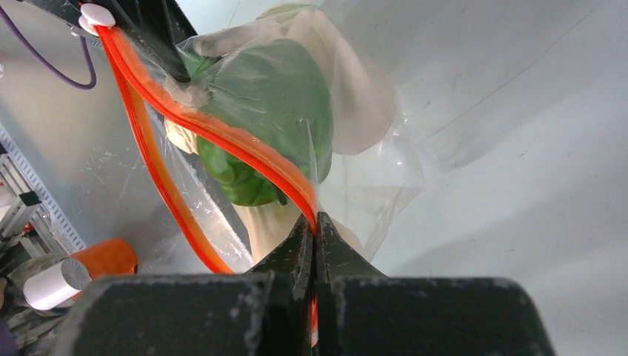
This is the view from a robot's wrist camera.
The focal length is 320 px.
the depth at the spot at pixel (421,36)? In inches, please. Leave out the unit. 12.7
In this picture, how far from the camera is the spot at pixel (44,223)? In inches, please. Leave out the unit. 25.7
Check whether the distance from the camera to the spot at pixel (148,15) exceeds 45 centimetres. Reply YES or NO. NO
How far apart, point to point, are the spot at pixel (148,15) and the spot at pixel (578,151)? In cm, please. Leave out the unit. 37.9
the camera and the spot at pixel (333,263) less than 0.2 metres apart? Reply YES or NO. YES
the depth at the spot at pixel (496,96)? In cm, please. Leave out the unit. 31.1
